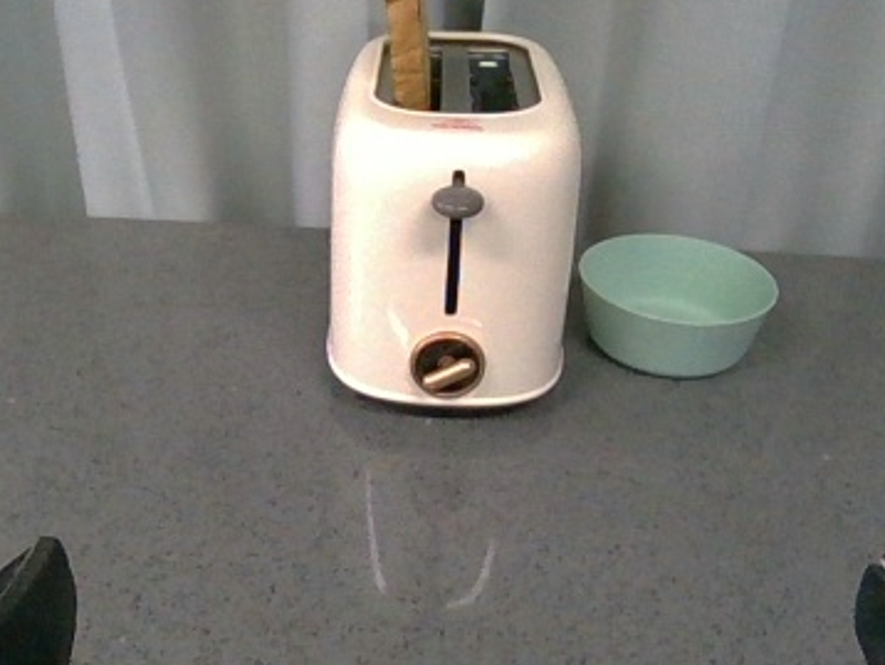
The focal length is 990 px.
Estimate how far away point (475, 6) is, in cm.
68.6
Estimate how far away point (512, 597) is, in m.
0.44
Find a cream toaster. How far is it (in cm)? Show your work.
Location: (456, 199)
Edge pixels: (333, 217), (575, 224)
Apparent size = √((575 − 333)² + (224 − 217)²) = 242 px
Actual size ≈ 12.3 cm
Distance = focal length × actual size / apparent size = 990 × 12.3 / 242 = 50.3 cm
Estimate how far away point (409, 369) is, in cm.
52.5
